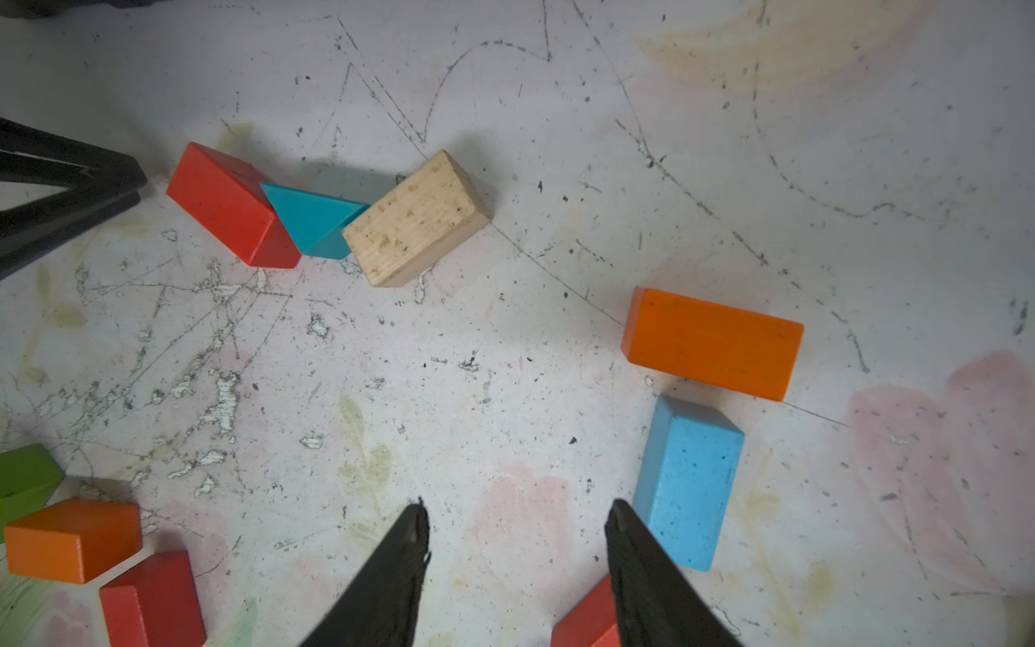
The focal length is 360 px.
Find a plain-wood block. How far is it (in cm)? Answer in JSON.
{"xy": [429, 214], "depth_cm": 16.0}
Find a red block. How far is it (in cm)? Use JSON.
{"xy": [213, 185], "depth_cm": 17.7}
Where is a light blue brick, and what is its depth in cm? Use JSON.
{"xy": [691, 454], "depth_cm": 14.8}
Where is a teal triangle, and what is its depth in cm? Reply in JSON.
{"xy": [314, 217], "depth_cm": 16.9}
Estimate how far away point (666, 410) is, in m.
0.159
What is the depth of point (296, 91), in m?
0.199
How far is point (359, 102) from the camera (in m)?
0.193
